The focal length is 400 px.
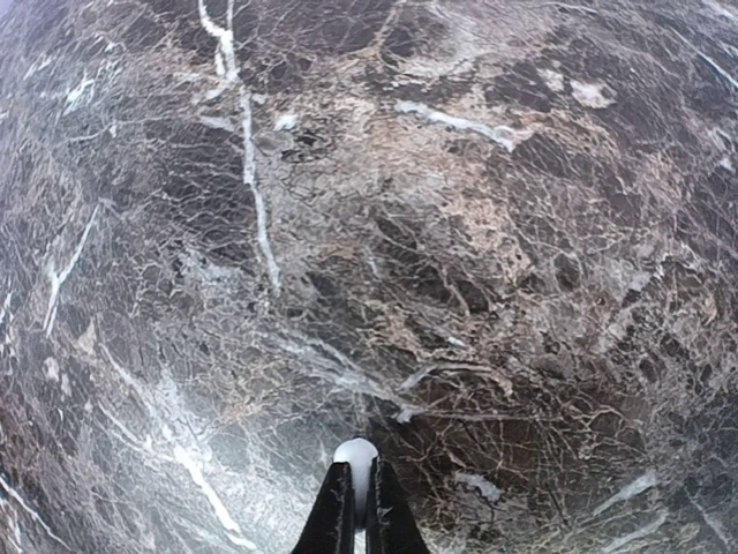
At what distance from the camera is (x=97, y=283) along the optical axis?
148 mm

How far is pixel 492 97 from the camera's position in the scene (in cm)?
11.8

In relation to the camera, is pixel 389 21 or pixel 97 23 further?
pixel 97 23

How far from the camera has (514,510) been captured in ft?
0.317

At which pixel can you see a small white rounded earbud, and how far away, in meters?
[355, 454], 0.099 meters

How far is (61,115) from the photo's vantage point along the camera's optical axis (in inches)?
7.10

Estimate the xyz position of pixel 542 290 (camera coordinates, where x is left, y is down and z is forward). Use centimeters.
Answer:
(-5.3, 0.3, 10.5)

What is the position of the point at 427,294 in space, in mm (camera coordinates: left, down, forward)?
(-20, 5, 113)

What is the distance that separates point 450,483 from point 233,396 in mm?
74

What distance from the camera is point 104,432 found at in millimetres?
136

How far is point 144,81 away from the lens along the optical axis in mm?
162

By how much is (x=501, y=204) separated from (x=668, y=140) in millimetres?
68

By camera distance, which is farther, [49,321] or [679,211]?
[49,321]

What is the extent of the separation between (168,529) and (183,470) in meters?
0.030

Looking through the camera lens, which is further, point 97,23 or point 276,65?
point 97,23

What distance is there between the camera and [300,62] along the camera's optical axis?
0.138 meters

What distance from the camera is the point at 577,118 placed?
10.9 cm

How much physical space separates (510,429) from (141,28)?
0.863 ft
